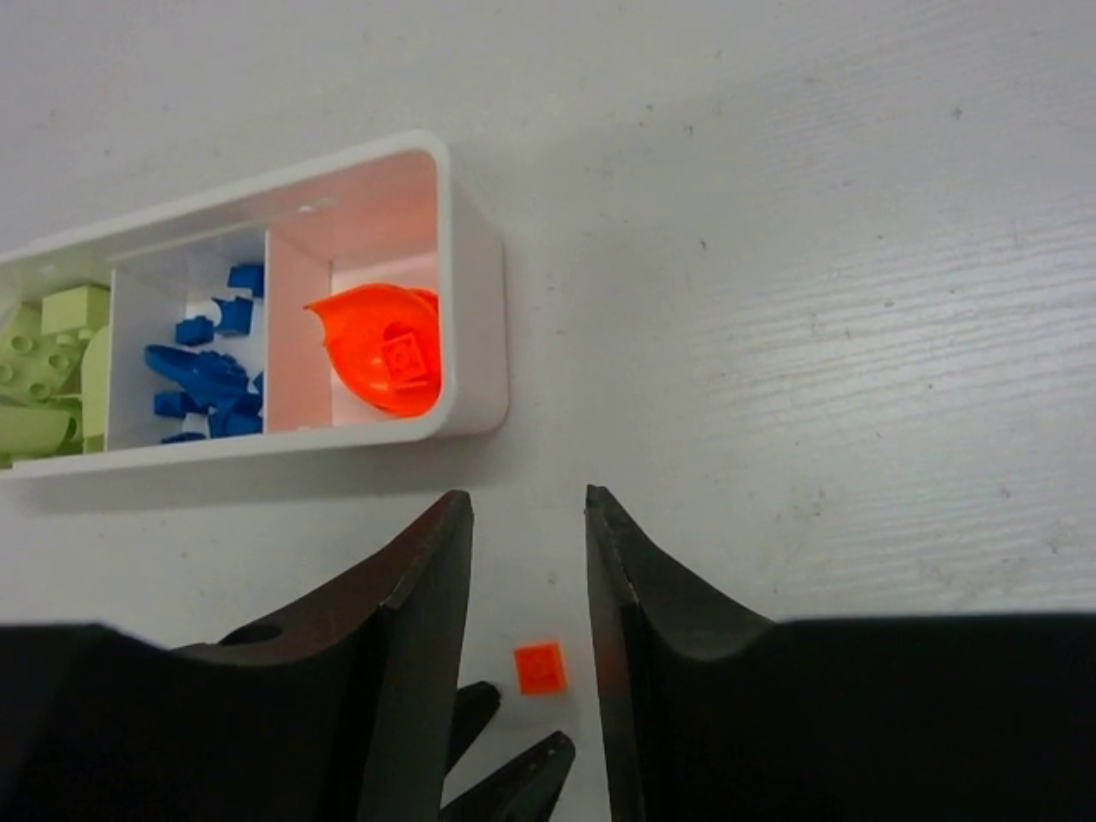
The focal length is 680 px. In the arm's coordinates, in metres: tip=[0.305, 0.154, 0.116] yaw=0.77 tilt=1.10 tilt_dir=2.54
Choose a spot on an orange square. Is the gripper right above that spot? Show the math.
Orange square: pixel (542, 675)
Where the gripper would land: (640, 516)
Offset right in the picture: about -0.037 m
Offset up in the picture: about -0.054 m
Picture right, in the arm's axes = (cos(yaw), sin(yaw)) = (cos(0.77), sin(0.77)) = (0.718, 0.696)
Picture up, in the arm's axes = (-sin(yaw), cos(yaw)) = (-0.696, 0.718)
Move = offset right * picture right + offset up * picture up = -0.037 * (0.718, 0.696) + (-0.054) * (-0.696, 0.718) = (0.011, -0.065) m
Goal = tip + move = (0.305, 0.154) + (0.011, -0.065) = (0.316, 0.089) m
Distance to move = sqrt(0.011^2 + (-0.065)^2) = 0.066 m
Lined up (within 0.02 m)? 0.066 >= 0.02, so no
